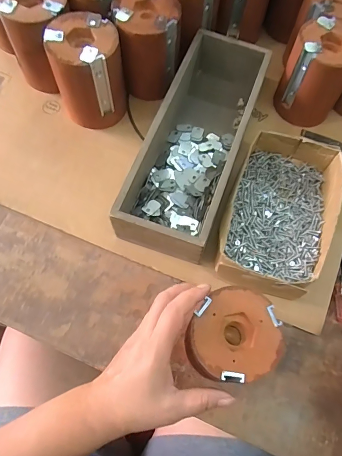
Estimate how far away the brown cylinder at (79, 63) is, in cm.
41.3
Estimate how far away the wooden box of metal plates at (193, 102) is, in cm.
41.6
